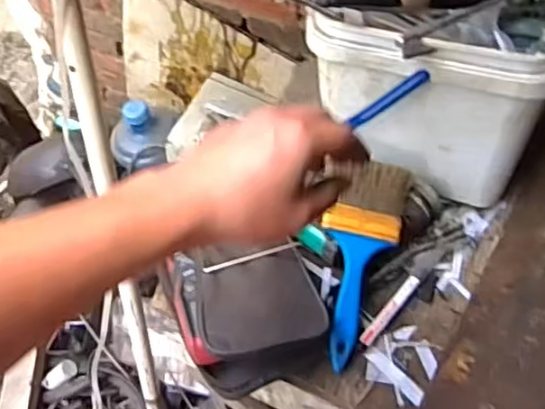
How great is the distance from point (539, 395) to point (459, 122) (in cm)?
24.0

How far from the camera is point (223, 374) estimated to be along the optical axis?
22.91 inches

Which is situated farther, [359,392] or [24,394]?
[24,394]

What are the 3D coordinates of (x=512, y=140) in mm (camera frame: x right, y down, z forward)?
(212, -56, 576)

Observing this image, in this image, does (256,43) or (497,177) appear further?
(256,43)

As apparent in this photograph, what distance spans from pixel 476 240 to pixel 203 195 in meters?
0.365

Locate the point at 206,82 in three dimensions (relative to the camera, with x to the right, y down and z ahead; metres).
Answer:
(-0.125, -0.231, 1.223)

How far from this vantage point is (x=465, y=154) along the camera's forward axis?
596 millimetres

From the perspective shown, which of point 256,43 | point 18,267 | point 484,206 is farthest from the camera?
point 256,43

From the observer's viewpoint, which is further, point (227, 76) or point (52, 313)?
point (227, 76)

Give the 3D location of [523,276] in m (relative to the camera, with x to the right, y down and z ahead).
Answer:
(0.232, 0.066, 0.600)

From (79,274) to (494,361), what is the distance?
0.390 meters

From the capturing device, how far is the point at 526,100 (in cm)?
52.5

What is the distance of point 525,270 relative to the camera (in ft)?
1.976

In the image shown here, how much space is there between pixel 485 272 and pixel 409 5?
0.834 feet

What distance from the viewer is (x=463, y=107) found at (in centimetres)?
55.4

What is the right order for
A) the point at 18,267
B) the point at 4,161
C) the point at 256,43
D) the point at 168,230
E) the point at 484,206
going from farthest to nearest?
the point at 4,161
the point at 256,43
the point at 484,206
the point at 168,230
the point at 18,267

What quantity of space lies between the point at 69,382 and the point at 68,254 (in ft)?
3.359

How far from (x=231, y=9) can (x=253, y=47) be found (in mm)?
74

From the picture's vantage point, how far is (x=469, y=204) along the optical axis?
65.2 centimetres

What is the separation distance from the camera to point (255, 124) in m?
0.381

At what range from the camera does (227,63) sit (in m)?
1.182

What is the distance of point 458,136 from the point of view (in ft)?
1.912
